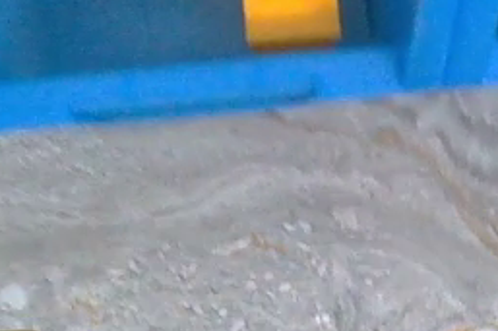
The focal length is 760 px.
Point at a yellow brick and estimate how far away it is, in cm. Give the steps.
Pixel: (291, 16)
Edge pixels: (245, 13), (338, 6)
Size in pixels = √((338 − 245)² + (13 − 6)²) = 93 px
Real size ≈ 3.1 cm
Depth = focal length × real size ÷ size in pixels = 760 × 3.1 ÷ 93 = 25.3 cm
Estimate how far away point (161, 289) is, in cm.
28.2
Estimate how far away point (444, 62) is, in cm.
22.6
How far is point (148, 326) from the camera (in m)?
0.281
